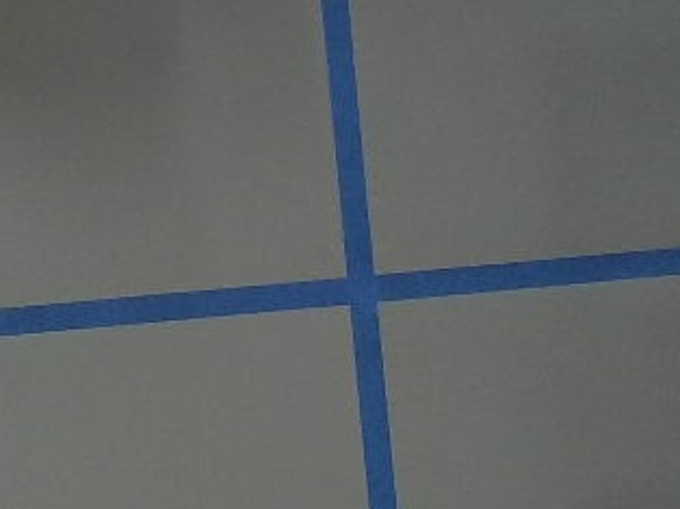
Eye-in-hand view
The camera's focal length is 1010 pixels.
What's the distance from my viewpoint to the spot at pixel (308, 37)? Roughly 0.375 m.
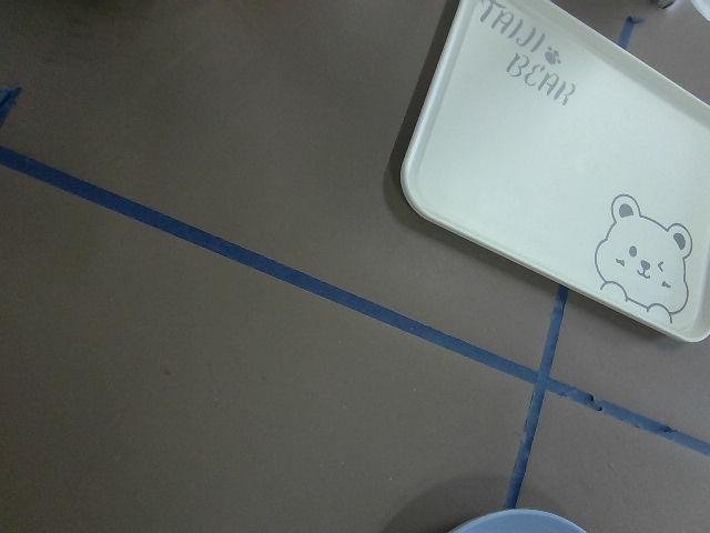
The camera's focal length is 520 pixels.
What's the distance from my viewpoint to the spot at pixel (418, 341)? Roughly 0.361 m.
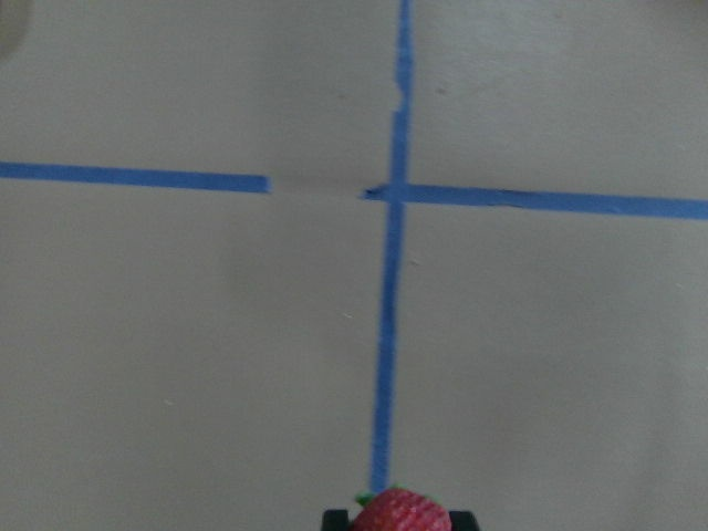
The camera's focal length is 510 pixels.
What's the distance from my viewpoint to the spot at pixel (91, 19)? Roughly 0.311 m.
